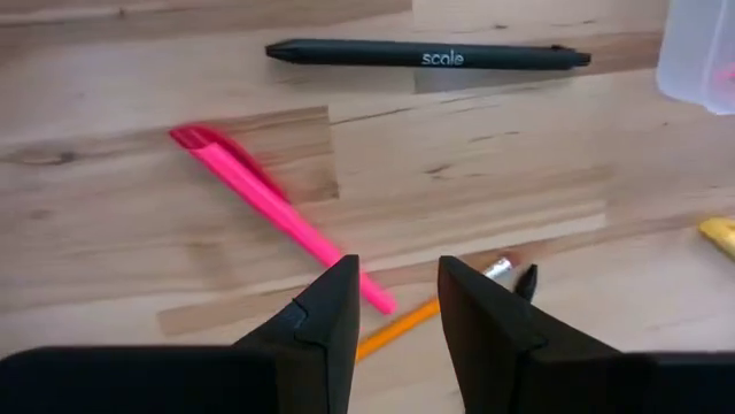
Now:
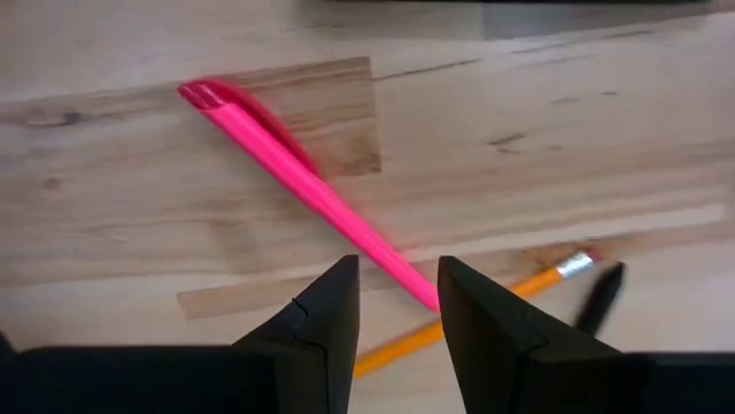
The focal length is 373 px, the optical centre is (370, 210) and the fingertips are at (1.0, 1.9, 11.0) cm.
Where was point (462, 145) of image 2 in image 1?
[403, 174]
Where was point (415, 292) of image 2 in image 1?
[370, 298]
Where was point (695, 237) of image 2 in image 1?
[587, 241]
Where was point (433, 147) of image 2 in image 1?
[381, 176]
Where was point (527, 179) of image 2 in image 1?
[457, 200]
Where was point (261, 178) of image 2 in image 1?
[236, 206]
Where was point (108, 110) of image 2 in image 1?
[101, 150]
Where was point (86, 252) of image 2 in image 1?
[72, 277]
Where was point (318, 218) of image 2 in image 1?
[287, 238]
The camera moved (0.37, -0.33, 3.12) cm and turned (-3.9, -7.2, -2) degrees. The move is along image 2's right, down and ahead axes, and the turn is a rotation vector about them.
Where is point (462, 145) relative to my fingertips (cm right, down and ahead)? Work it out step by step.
Match in image 1: (403, 174)
Lens distortion: small
With the camera's turn undone = (403, 174) rotated by (3.9, 7.2, 2) degrees = (453, 149)
Shift in x = 453 - 462 = -9 px, too small to triangulate
Estimated depth ~ 14.7 cm
Right of the camera = (x - centre x) * depth / focal length = (462 - 370) * 14.7 / 373 = 3.6 cm
Down from the camera = (y - centre y) * depth / focal length = (145 - 210) * 14.7 / 373 = -2.6 cm
From the fingertips = (right, down, depth) - fingertips = (3.6, -2.6, 14.7) - (1.0, 1.9, 11.0) = (2.6, -4.5, 3.7) cm
Between the fingers? no
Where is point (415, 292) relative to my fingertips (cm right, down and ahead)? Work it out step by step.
Match in image 1: (370, 298)
Lens distortion: small
With the camera's turn undone = (370, 298) rotated by (3.9, 7.2, 2) degrees = (414, 273)
Shift in y = 273 - 292 = -19 px
Pixels from centre = 273 - 210 = 63 px
Depth = (focal length * move down - pixels from centre * move ahead) / shift = (373 * (-0.33) - 63 * 3.12) / (-19) = (-123.09 - 196.56) / (-19) = -319.65 / (-19) = 16.8 cm
Right of the camera = (x - centre x) * depth / focal length = (415 - 370) * 16.8 / 373 = 2.0 cm
Down from the camera = (y - centre y) * depth / focal length = (292 - 210) * 16.8 / 373 = 3.7 cm
From the fingertips = (right, down, depth) - fingertips = (2.0, 3.7, 16.8) - (1.0, 1.9, 11.0) = (1.0, 1.8, 5.8) cm
Between the fingers? no
